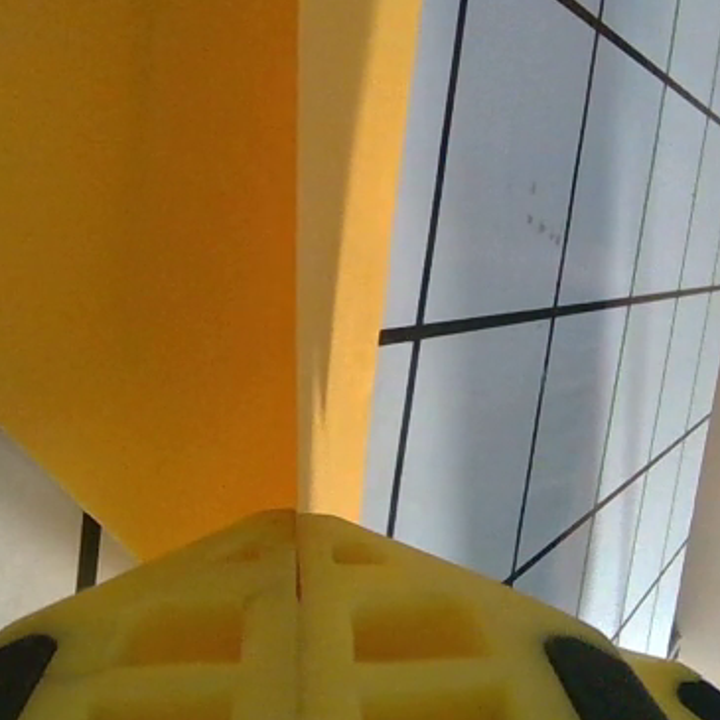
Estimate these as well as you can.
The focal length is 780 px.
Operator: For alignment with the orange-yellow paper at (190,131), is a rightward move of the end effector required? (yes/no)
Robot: no
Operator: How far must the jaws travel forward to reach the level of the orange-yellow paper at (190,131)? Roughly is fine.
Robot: 2 in
